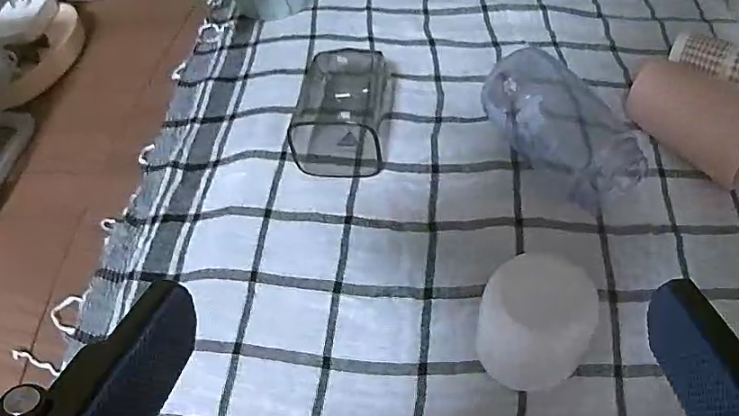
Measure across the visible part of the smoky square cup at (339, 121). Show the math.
Real size ≈ 10.2 cm
Edge pixels: (331, 177), (350, 48)
Size in pixels = sqrt((350 - 331)^2 + (177 - 48)^2) = 130 px
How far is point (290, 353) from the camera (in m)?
0.316
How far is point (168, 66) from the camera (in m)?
0.533
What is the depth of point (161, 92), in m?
0.504
